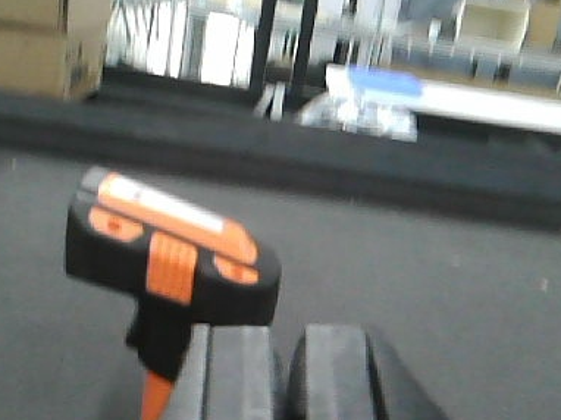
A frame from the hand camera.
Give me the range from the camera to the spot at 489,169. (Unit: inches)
Its depth is about 38.4 inches.

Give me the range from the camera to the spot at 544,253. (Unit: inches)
Its depth is about 34.9 inches.

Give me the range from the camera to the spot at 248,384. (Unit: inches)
Its depth is about 3.8 inches.

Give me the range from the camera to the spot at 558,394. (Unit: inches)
Its depth is about 23.0 inches.

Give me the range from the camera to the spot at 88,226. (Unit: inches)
Its depth is about 12.3 inches.

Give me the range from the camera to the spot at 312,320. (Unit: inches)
Its depth is about 25.3 inches.

